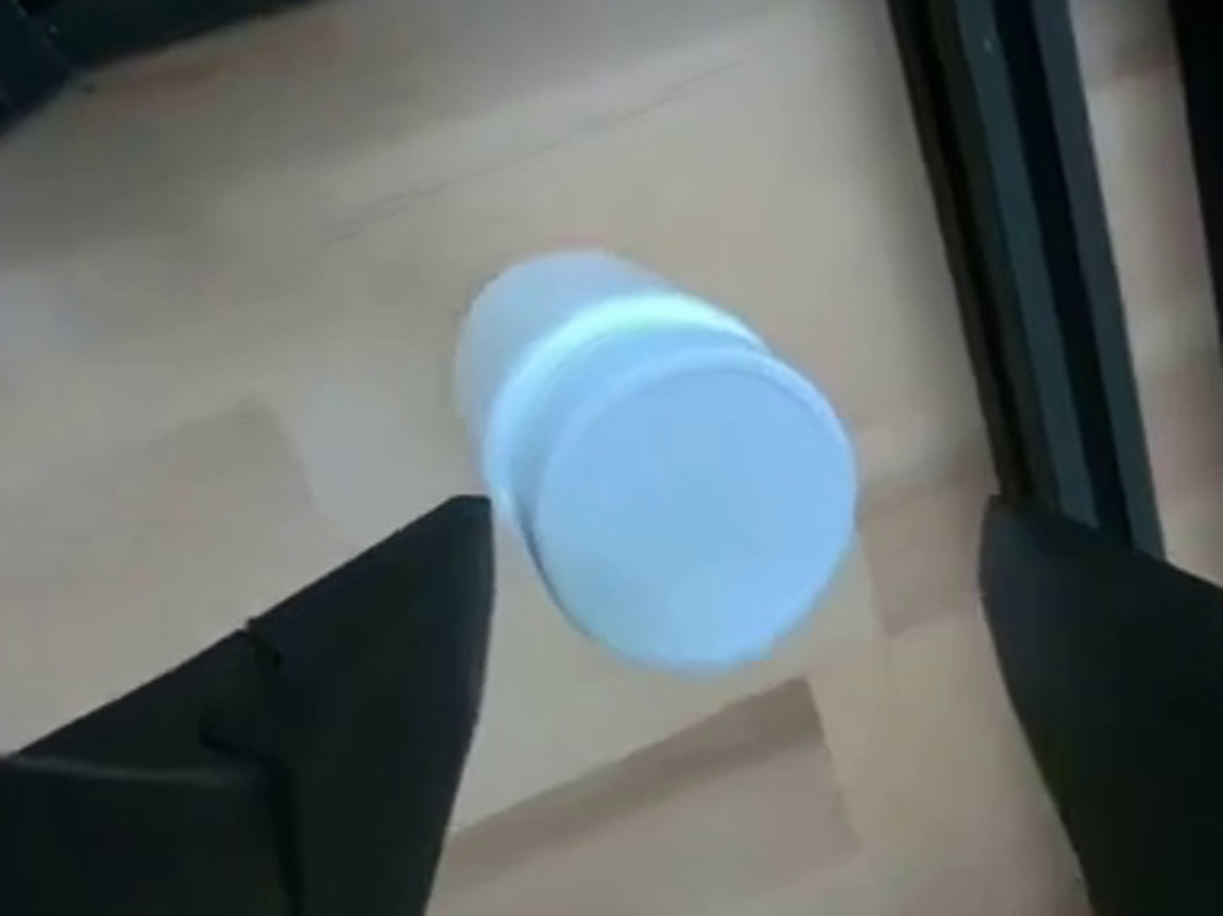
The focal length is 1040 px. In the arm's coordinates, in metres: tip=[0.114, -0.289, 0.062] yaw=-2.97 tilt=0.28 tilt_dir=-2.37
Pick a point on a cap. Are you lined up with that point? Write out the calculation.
Cap: at (688, 509)
Going straight down, the gripper lands at: (759, 549)
Offset right in the image: about -0.008 m
Offset up in the image: about 0.005 m
Image right, in the arm's axes = (cos(yaw), sin(yaw)) = (cos(-2.97), sin(-2.97)) = (-0.985, -0.171)
Image up, in the arm's axes = (-sin(yaw), cos(yaw)) = (0.171, -0.985)
Move = offset right * image right + offset up * image up = -0.008 * (-0.985, -0.171) + 0.005 * (0.171, -0.985) = (0.009, -0.004) m
New position = tip + move = (0.114, -0.289) + (0.009, -0.004) = (0.123, -0.293) m
Distance to move = sqrt(0.009^2 + (-0.004)^2) = 0.010 m
Lined up (within 0.02 m)? 0.010 < 0.02, so yes
